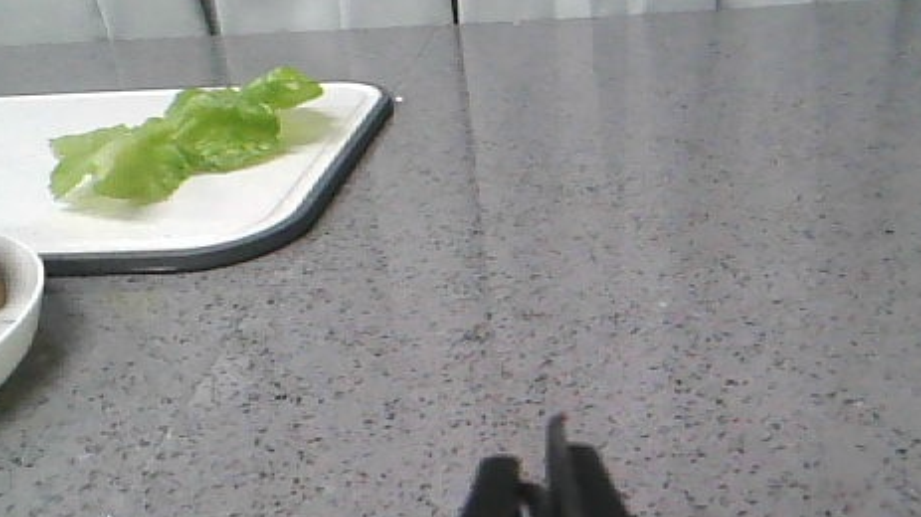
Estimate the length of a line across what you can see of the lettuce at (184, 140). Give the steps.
True size ≈ 13.4 cm
Opposite edges: (51, 190), (321, 89)
Size in the image = √((321 - 51)² + (190 - 89)²) = 288 px
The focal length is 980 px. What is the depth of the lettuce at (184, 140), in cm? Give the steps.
Depth = focal length · true size / size in the image = 980 · 13.4 / 288 = 45.6 cm
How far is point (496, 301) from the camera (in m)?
0.345
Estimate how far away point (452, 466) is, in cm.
26.2
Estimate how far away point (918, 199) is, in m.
0.399
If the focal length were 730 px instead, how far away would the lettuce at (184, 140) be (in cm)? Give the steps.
Depth = focal length · true size / size in the image = 730 · 13.4 / 288 = 34.0 cm
